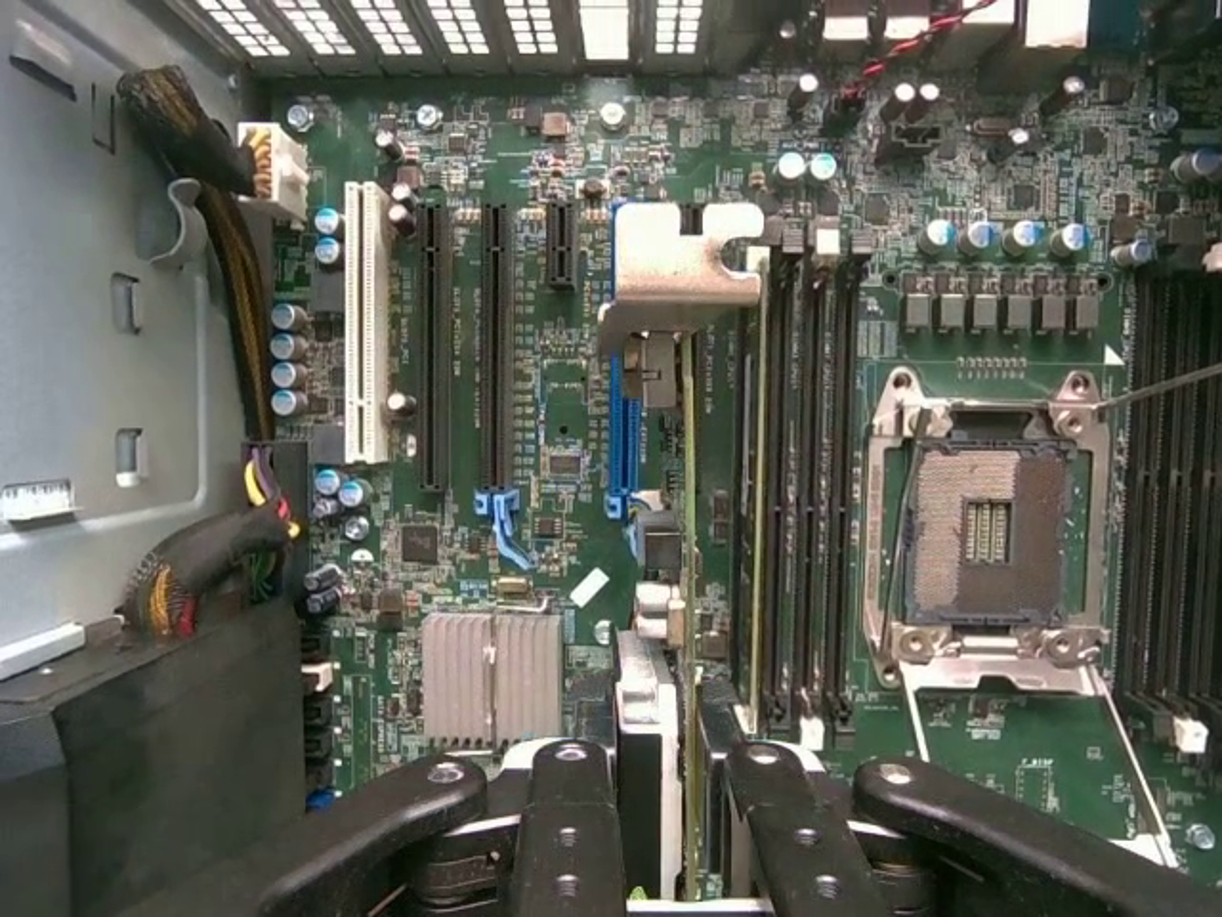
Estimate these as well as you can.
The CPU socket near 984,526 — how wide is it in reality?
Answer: 7.8 centimetres.
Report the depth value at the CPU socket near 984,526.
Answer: 23.8 centimetres.
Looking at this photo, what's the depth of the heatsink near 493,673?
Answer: 24.3 centimetres.
